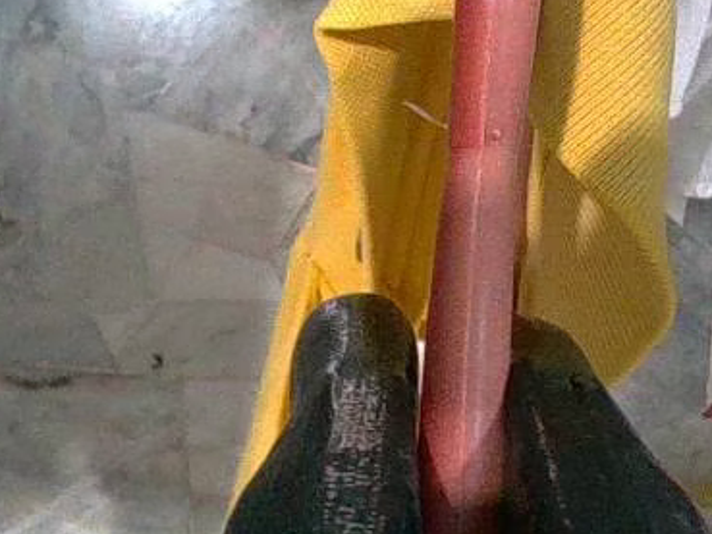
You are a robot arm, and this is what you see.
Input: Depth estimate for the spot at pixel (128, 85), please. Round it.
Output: I'd estimate 130 centimetres.
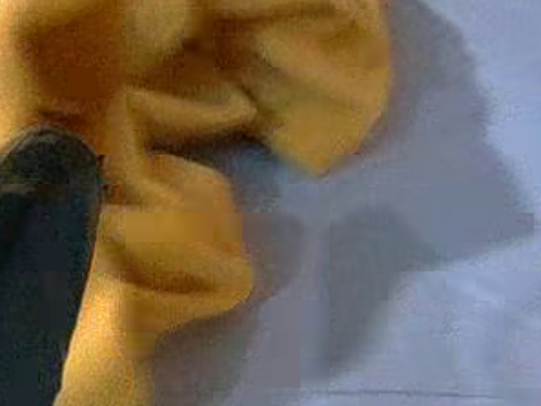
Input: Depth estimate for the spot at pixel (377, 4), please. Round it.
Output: I'd estimate 20 centimetres.
